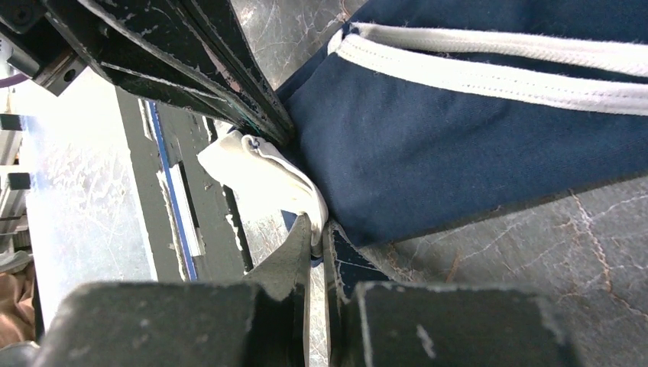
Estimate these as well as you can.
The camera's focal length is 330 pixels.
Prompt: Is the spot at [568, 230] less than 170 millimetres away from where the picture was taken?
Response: Yep

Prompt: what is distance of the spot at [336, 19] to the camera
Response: Approx. 148 millimetres

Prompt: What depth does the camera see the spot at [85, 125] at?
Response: Approx. 357 millimetres

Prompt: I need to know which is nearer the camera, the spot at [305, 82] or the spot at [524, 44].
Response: The spot at [524, 44]

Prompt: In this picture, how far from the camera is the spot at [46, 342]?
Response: Approx. 33 millimetres

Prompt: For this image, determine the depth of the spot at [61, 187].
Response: Approx. 436 millimetres

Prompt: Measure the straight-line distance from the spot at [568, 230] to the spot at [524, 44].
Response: Approx. 57 millimetres

